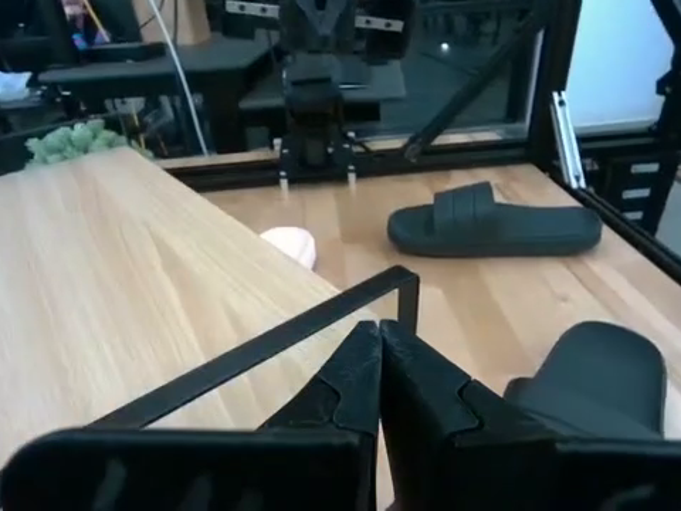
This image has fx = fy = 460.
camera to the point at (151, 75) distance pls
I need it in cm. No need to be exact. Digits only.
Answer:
97
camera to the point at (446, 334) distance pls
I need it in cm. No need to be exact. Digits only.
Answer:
42
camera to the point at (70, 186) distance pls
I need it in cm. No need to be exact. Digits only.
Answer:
39
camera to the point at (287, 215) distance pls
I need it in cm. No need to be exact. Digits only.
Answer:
65
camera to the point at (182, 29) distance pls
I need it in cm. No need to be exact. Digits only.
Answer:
118
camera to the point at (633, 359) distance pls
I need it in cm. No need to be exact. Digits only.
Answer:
34
